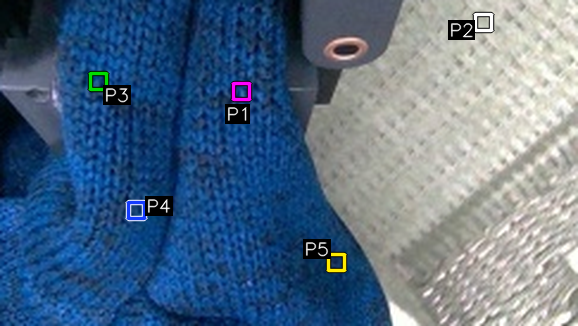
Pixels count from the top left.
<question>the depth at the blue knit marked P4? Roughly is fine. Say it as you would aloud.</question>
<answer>Seven centimetres</answer>
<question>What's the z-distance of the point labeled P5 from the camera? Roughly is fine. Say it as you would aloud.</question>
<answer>Nine centimetres</answer>
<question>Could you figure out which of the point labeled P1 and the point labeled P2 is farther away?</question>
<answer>The point labeled P2</answer>
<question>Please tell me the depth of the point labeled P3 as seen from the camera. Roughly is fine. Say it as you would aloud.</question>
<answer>Seven centimetres</answer>
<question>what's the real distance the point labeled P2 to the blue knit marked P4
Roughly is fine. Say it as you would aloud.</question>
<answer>Thirty-four centimetres</answer>
